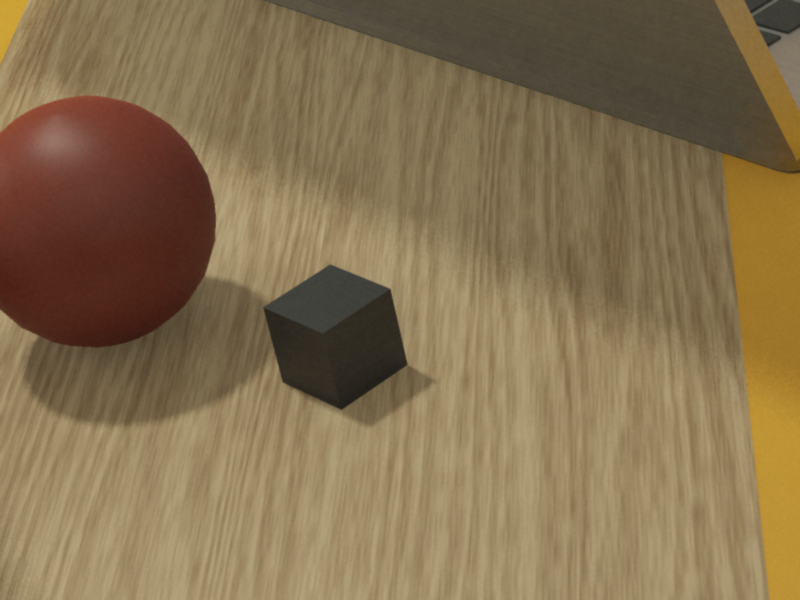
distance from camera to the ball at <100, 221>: 61 cm
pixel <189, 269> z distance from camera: 63 cm
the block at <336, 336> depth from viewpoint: 60 cm
